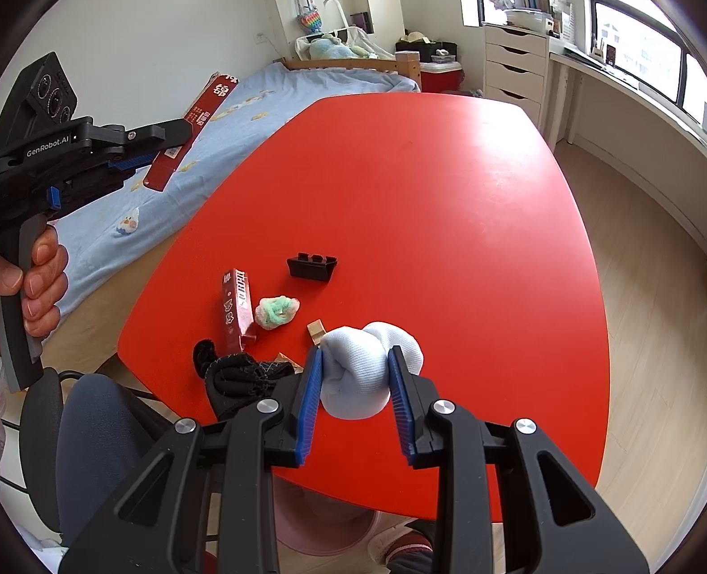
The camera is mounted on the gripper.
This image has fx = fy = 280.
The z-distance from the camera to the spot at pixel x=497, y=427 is three inches.
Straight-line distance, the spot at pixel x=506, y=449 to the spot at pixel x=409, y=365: three inches.
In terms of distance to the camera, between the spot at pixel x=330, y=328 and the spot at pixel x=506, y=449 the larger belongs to the spot at pixel x=330, y=328.
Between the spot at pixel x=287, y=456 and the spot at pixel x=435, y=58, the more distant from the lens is the spot at pixel x=435, y=58.
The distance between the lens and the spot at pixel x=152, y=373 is nine inches.
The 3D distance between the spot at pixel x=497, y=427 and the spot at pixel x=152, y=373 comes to twelve inches.
